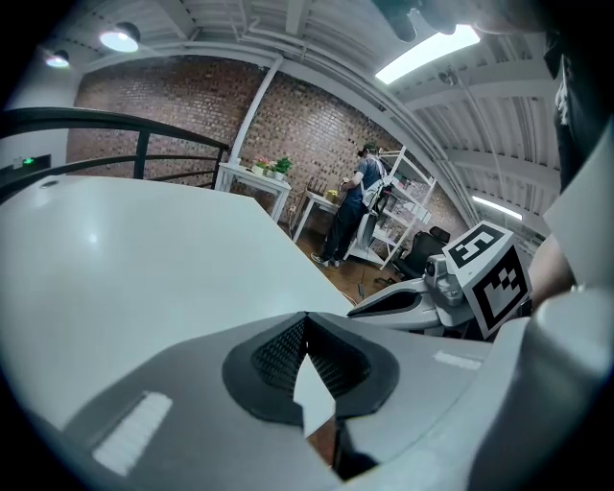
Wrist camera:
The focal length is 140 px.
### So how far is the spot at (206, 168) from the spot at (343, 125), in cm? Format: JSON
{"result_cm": 229.8}

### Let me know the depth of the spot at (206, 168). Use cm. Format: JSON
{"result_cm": 187.4}

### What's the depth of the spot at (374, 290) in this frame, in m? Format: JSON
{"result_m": 1.989}

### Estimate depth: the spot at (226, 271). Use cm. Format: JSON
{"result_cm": 18.2}

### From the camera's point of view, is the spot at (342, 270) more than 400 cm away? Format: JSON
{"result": false}

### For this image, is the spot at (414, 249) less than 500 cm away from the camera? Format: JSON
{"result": true}

